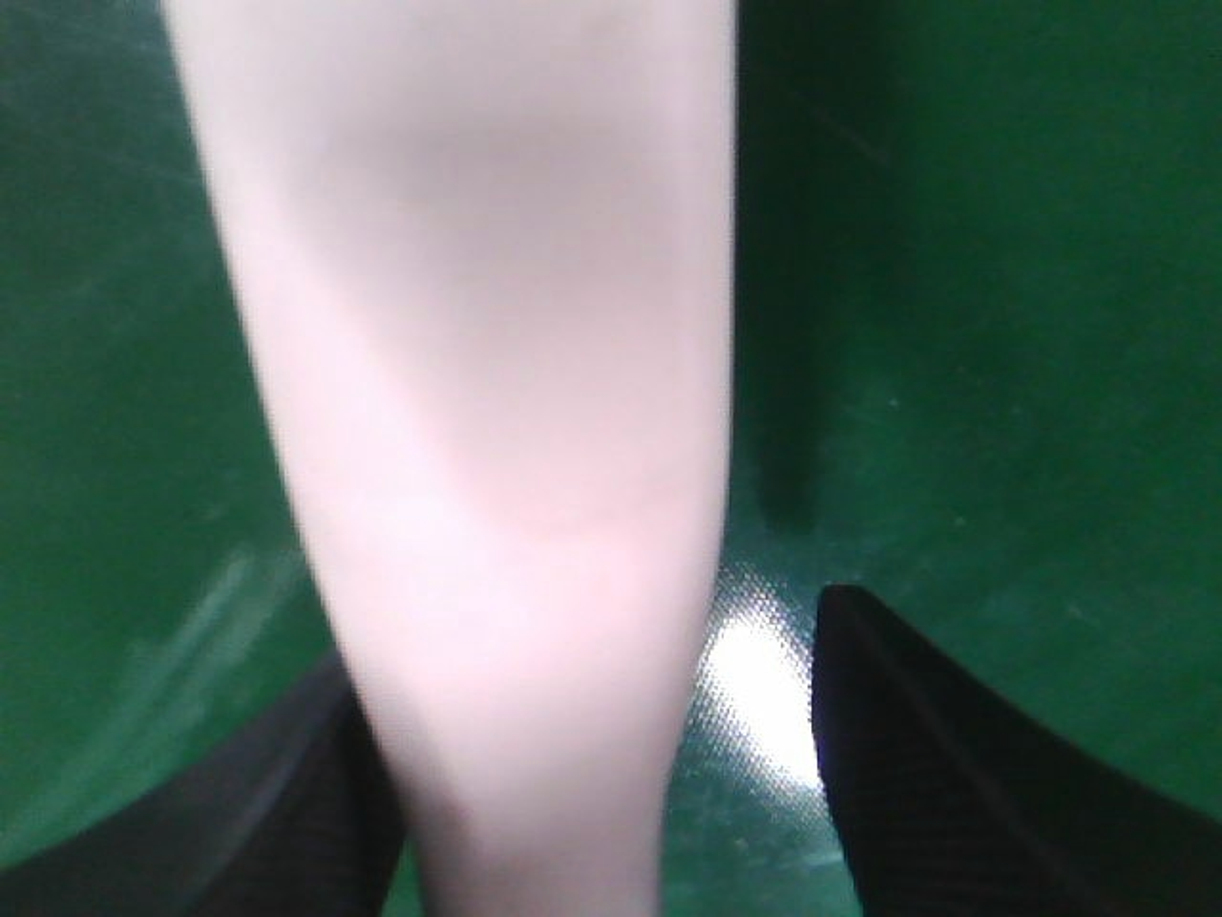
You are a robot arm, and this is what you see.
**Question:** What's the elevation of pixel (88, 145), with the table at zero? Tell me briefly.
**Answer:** Relative to the table, the height of pixel (88, 145) is 0.0 centimeters.

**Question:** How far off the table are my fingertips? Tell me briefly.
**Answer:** The tool tip's height over the table is 3.4 centimeters.

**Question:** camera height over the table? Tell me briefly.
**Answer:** The lens's height over the table is 13.2 centimeters.

